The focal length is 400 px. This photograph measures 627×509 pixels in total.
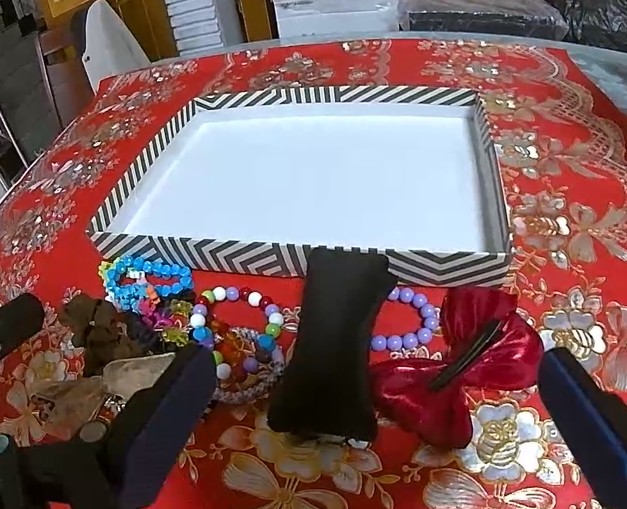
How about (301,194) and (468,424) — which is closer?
(468,424)

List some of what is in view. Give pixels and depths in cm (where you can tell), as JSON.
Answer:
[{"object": "black pillow-shaped holder", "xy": [331, 349], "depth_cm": 19.8}, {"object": "purple bead bracelet", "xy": [411, 321]}, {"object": "red bow hair clip", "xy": [462, 375], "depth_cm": 18.5}]

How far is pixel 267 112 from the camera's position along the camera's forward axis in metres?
0.42

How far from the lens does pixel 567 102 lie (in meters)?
0.38

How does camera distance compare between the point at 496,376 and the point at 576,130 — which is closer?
the point at 496,376

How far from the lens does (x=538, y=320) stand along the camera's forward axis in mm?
215

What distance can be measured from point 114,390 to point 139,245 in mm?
115

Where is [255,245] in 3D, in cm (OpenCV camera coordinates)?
(-3.7, -0.6, 25.0)

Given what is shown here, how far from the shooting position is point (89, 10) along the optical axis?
933mm

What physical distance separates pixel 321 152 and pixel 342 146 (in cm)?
2.1

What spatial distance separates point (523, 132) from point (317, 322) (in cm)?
30.2

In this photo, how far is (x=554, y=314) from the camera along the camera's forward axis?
0.21 meters

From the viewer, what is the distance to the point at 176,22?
1.11 m

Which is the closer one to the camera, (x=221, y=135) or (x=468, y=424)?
(x=468, y=424)

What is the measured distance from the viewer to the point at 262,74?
1.792ft

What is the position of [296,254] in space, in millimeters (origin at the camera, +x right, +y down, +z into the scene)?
(-11, 0, 248)

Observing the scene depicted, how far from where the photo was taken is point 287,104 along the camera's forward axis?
41.4cm

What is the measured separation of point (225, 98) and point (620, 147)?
1.472ft
